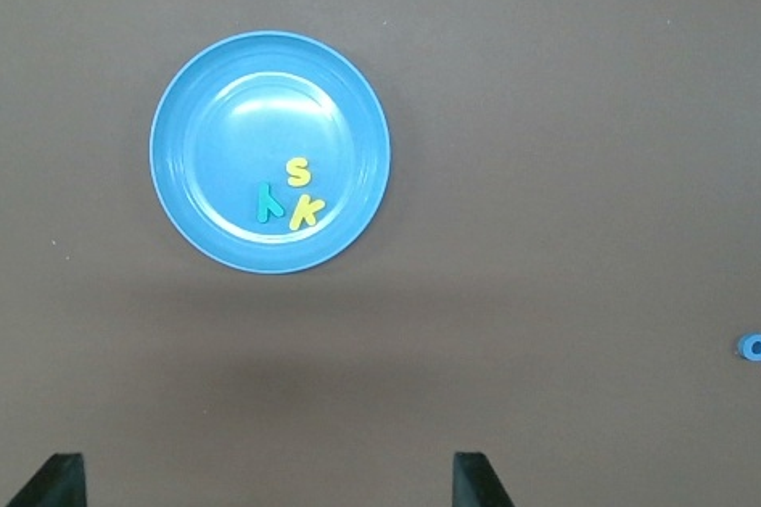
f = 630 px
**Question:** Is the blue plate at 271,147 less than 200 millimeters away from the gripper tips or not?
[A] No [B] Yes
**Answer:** A

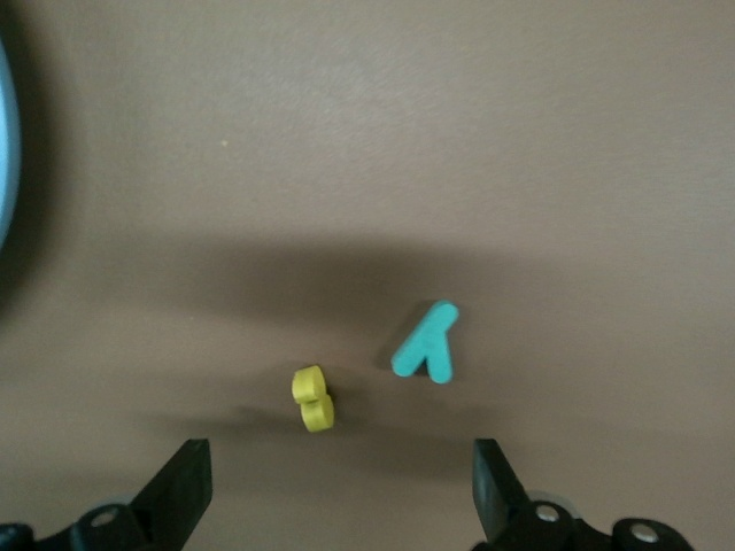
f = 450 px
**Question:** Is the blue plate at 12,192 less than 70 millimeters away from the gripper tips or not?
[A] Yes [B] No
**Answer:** B

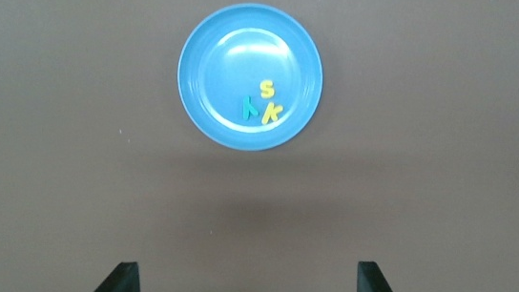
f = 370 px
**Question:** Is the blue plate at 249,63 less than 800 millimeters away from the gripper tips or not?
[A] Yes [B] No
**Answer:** A

